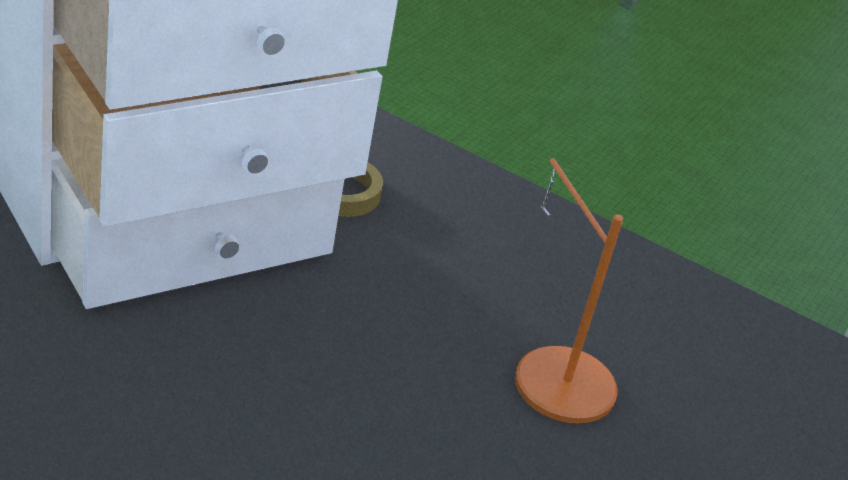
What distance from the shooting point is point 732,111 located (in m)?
4.04

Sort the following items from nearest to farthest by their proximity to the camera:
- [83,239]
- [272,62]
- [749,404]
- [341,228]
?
[272,62]
[83,239]
[749,404]
[341,228]

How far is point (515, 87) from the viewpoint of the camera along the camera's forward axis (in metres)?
3.94

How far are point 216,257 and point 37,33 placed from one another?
0.33m

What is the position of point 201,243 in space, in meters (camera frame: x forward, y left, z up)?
(1.628, 0.253, -0.004)

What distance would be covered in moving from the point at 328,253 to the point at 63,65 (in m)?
0.41

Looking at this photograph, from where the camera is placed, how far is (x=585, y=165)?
3.69 m

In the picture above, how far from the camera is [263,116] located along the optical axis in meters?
1.50

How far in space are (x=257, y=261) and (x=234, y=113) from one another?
0.862ft

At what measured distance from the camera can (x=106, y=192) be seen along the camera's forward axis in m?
1.46

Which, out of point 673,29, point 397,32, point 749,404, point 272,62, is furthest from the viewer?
point 673,29

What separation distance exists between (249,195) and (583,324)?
1.290 feet

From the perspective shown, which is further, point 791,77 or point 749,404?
point 791,77

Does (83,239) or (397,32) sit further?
(397,32)

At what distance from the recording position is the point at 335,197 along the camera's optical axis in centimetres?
169.4

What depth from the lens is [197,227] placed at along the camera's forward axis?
1609mm

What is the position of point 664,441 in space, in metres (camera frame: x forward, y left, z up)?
(1.606, -0.269, -0.226)

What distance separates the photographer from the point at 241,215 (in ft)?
5.36

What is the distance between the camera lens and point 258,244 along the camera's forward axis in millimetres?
1676

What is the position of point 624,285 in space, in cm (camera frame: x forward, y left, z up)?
(181.9, -25.4, -5.8)

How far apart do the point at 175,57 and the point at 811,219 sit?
2593 millimetres

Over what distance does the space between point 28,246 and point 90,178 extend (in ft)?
0.77
